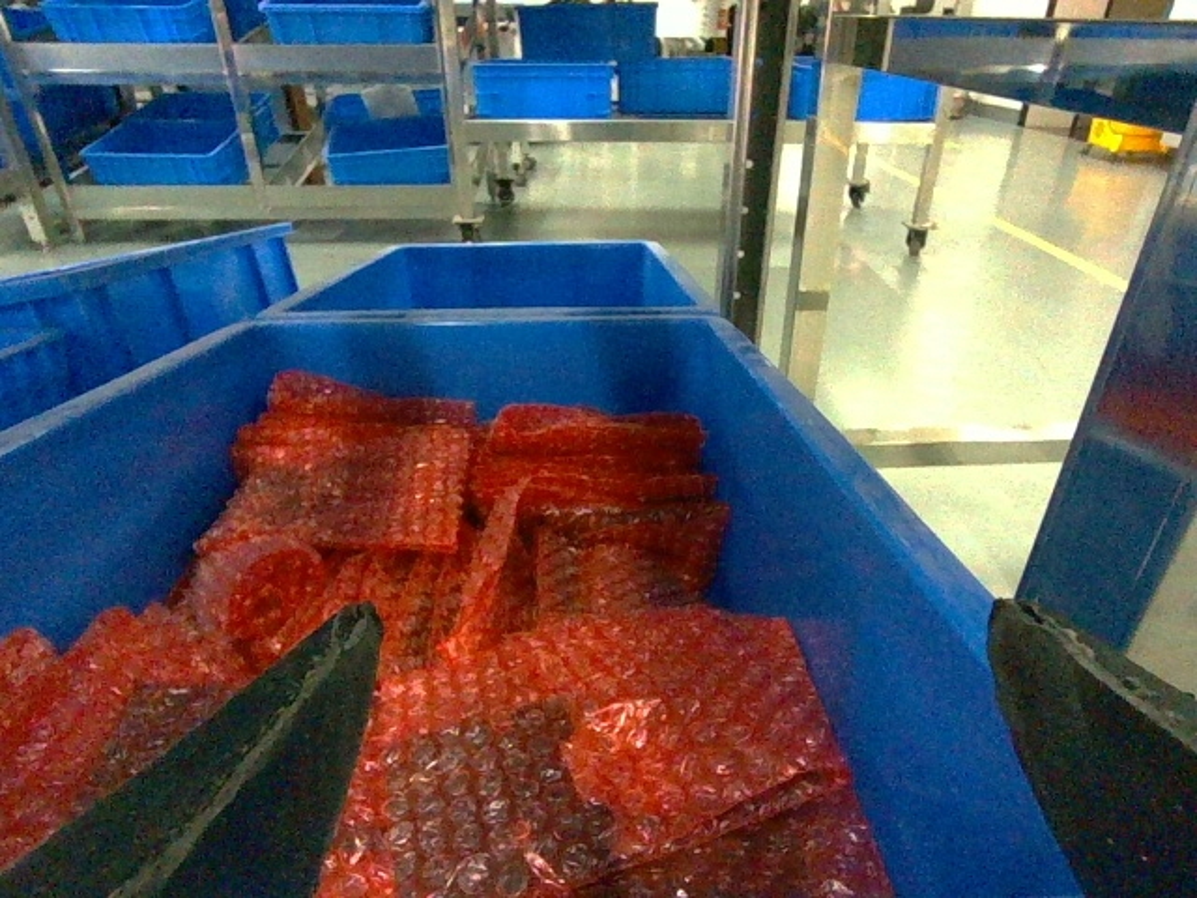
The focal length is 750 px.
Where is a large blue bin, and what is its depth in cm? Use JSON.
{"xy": [588, 285], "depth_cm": 99.9}
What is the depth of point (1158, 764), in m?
0.074
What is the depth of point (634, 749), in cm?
24.1
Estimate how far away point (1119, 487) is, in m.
0.226
